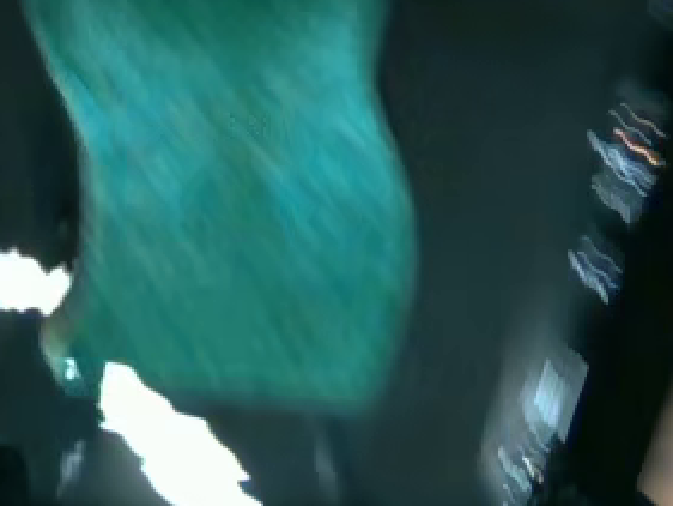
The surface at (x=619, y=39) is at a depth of 18 centimetres.
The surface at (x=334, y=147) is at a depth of 15 centimetres.
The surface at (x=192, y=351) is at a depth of 16 centimetres.
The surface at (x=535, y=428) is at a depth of 22 centimetres.
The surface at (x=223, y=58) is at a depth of 14 centimetres.
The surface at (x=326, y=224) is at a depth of 16 centimetres.
